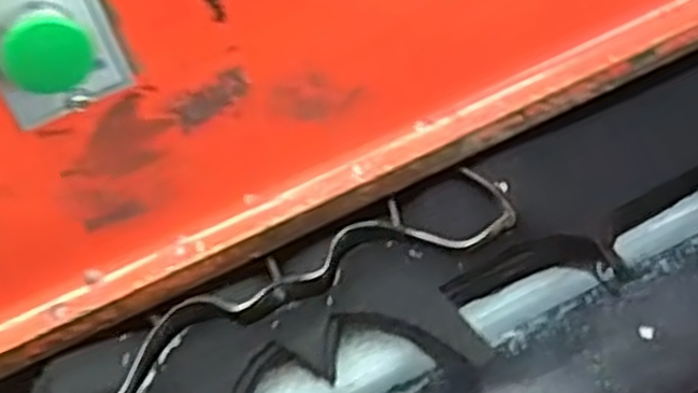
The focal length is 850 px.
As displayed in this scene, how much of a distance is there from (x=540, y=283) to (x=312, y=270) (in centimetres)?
15.0

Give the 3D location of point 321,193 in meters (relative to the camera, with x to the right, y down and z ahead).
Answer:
(-0.018, -0.002, 0.537)

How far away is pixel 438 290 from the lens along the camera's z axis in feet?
1.75

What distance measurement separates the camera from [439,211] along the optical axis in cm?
56.3

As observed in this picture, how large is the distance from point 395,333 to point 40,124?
250 millimetres

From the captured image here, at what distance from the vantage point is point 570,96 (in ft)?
1.87

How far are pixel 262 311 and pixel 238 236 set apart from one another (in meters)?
0.05

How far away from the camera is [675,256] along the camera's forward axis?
0.60 m

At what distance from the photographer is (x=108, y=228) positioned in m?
0.50

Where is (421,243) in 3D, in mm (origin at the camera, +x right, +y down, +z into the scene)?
(47, 31, 550)

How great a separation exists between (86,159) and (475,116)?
0.817ft

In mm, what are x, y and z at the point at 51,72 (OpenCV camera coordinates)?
(-136, -56, 388)

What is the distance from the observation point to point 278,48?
463mm

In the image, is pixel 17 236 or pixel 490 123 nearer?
pixel 17 236

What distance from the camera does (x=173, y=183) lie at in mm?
501

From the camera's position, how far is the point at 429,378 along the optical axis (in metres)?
0.56

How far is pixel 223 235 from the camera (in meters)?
0.53

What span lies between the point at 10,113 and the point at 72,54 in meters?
0.06

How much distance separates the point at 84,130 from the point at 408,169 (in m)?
0.21
